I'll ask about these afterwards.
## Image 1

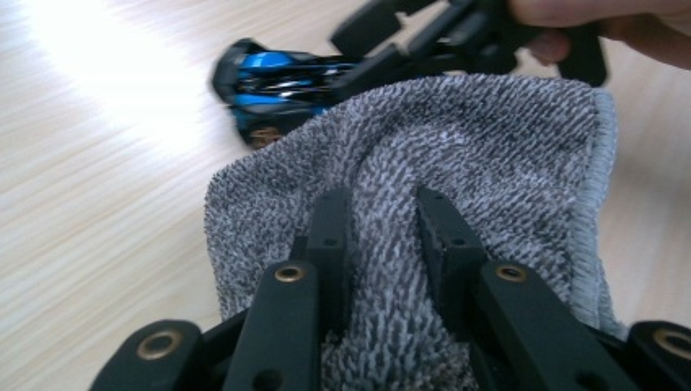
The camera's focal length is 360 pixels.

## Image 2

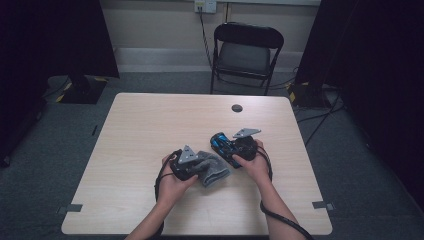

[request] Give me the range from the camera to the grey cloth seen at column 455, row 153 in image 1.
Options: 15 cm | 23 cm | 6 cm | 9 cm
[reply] 9 cm
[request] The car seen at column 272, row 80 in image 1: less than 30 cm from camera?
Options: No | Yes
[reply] Yes
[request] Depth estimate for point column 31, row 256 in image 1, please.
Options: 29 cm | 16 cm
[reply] 16 cm
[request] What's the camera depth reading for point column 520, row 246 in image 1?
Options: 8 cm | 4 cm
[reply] 8 cm
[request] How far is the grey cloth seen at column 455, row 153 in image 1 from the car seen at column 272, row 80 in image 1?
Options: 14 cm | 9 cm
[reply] 14 cm
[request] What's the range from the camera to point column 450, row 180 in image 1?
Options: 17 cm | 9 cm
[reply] 9 cm
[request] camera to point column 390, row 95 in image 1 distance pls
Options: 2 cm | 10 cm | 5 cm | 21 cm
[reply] 10 cm
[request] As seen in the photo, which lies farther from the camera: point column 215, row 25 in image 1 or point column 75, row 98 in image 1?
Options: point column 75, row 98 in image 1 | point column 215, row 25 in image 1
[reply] point column 215, row 25 in image 1
